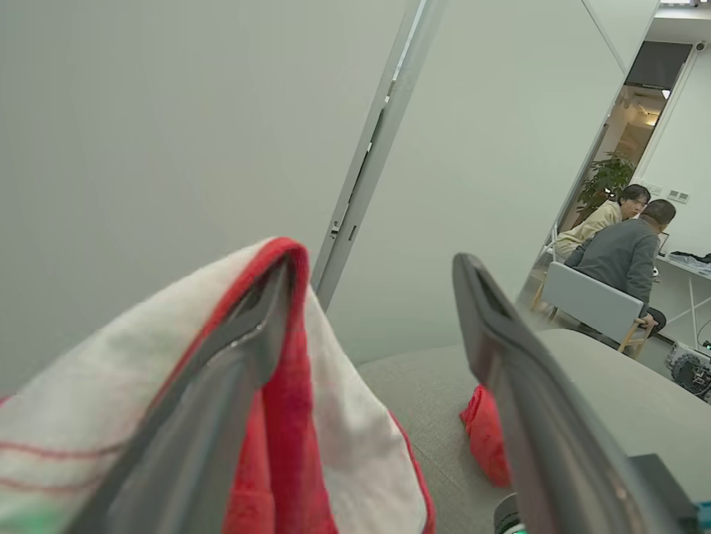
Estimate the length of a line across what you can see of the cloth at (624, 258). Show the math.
True span ≈ 44.7 cm
Opposite edges: (607, 284), (648, 225)
Apparent span = √((648 - 607)² + (284 - 225)²) = 72 px
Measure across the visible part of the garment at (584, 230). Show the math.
True span ≈ 58.7 cm
Opposite edges: (555, 251), (619, 207)
Apparent span = √((619 - 555)² + (251 - 207)²) = 78 px
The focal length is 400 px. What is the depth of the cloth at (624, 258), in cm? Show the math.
Distance from the camera = focal length · true span / apparent span = 400 · 44.7 / 72 = 248.3 cm
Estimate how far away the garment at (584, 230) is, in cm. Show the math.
Distance from the camera = focal length · true span / apparent span = 400 · 58.7 / 78 = 301.0 cm
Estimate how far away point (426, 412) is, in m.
0.558
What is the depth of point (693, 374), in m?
2.498
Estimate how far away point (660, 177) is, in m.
3.702
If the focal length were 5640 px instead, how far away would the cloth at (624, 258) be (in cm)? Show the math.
Distance from the camera = focal length · true span / apparent span = 5640 · 44.7 / 72 = 3501.5 cm
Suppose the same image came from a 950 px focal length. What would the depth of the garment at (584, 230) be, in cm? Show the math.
Distance from the camera = focal length · true span / apparent span = 950 · 58.7 / 78 = 714.9 cm
